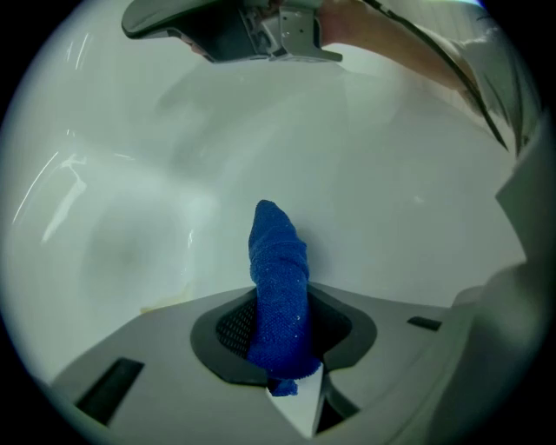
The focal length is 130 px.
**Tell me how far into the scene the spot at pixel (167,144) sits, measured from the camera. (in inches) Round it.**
8 in

